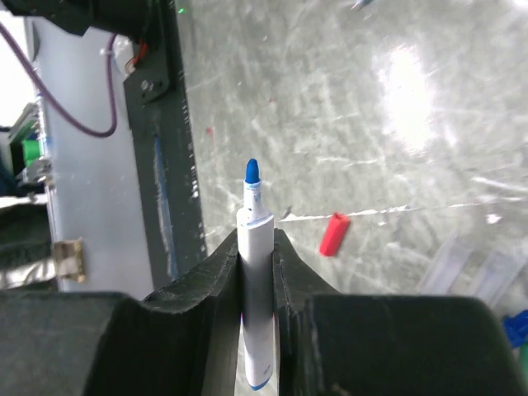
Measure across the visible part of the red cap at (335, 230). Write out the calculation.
Actual size ≈ 3.3 cm
Opposite edges: (324, 255), (343, 214)
Size in the image = √((343 − 324)² + (255 − 214)²) = 45 px
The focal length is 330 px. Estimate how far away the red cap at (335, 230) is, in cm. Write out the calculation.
Depth = focal length × actual size / size in the image = 330 × 3.3 / 45 = 24.2 cm
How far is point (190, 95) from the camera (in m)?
0.34
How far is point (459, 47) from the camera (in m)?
0.17
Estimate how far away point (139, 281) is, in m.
0.44
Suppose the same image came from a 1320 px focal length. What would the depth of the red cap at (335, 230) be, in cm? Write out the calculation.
Depth = focal length × actual size / size in the image = 1320 × 3.3 / 45 = 96.8 cm
